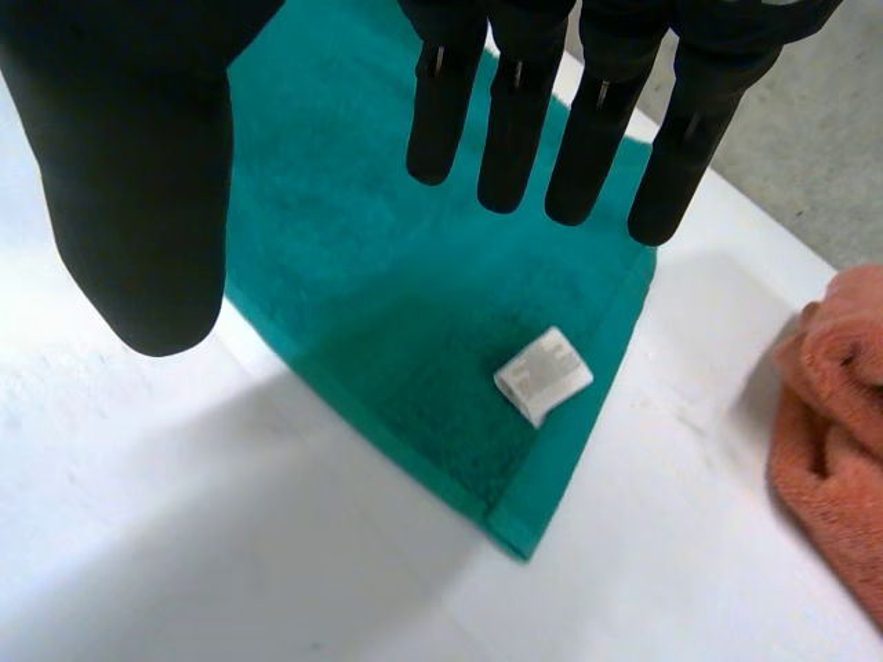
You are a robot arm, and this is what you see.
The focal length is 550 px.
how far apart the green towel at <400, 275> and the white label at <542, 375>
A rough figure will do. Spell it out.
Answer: seventy millimetres
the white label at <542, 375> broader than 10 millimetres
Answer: yes
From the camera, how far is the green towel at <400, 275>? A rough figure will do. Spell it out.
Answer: two hundred twenty-three millimetres
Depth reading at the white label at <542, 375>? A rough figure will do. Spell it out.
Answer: two hundred eleven millimetres
